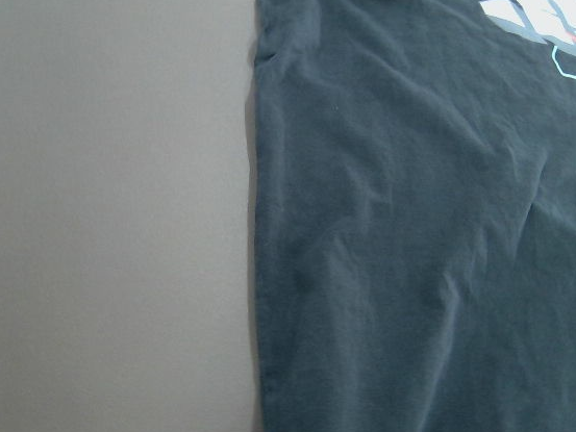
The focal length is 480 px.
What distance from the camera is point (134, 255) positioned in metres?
0.226

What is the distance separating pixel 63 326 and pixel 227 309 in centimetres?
7.2

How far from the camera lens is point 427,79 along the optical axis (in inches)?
13.55

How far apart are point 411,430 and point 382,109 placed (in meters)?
0.192

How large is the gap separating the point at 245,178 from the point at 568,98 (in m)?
0.286

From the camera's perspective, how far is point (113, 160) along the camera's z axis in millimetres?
244

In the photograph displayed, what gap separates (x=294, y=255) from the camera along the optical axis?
0.250 metres

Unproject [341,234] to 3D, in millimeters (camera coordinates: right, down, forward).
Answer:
(29, 10, 263)

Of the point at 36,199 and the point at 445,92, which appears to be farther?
the point at 445,92

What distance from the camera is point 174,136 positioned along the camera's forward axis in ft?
0.857

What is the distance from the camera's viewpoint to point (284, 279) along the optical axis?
243mm

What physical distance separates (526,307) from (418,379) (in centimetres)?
9.3

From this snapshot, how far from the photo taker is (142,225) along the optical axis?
234 millimetres

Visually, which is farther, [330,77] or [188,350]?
[330,77]

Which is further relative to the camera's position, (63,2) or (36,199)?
(63,2)

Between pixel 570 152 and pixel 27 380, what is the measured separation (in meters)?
0.371

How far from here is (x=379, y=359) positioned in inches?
9.20

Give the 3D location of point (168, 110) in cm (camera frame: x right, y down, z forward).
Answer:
(-6.6, -5.8, 26.7)

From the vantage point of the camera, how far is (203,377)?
0.211 metres

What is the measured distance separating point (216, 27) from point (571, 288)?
0.273 meters

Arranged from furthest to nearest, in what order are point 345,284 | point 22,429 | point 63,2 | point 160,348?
point 63,2
point 345,284
point 160,348
point 22,429

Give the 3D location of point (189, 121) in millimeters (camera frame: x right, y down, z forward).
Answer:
(-55, -52, 269)

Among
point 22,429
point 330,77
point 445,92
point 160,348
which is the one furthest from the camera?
point 445,92
